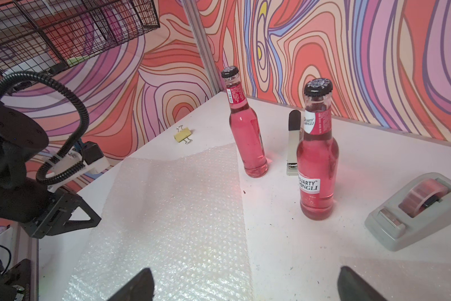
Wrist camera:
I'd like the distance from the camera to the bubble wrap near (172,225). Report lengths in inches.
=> 15.4 in
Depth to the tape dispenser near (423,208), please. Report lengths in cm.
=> 26.6 cm
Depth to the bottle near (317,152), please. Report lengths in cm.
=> 23.6 cm
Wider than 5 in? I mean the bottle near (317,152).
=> no
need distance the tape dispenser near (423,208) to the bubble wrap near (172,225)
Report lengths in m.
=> 0.425 m
